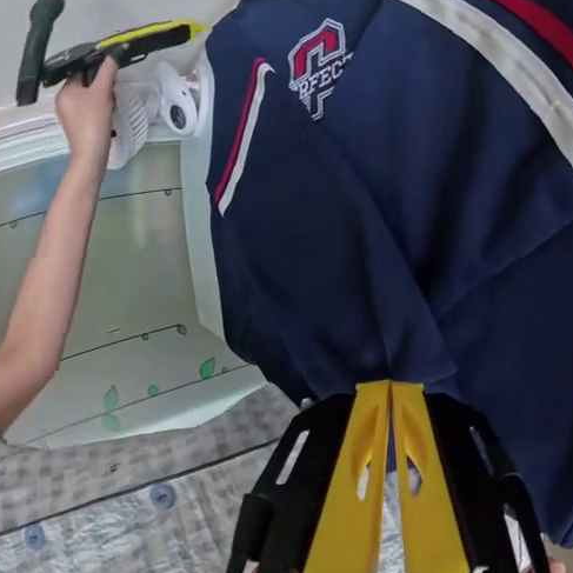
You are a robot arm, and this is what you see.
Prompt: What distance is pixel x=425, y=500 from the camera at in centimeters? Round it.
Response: roughly 6 cm

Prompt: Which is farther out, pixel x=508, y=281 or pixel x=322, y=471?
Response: pixel x=508, y=281

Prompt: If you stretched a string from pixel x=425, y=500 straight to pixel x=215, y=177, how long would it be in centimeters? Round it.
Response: roughly 45 cm

